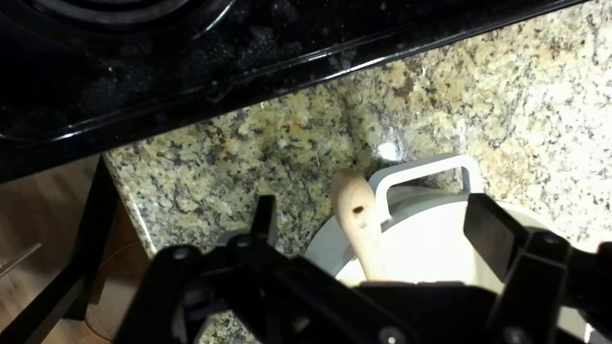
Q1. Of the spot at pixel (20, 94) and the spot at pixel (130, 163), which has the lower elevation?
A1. spot at pixel (130, 163)

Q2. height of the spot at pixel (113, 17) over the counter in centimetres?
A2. 6.3

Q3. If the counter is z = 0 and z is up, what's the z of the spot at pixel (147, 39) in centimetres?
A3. 5.7

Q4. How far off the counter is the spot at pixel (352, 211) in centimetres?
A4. 16.2

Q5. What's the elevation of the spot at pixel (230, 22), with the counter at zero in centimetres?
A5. 5.4

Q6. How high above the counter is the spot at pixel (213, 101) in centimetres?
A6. 6.3

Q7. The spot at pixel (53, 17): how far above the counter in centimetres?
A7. 6.0

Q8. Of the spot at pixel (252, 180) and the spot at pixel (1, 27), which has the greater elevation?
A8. spot at pixel (1, 27)

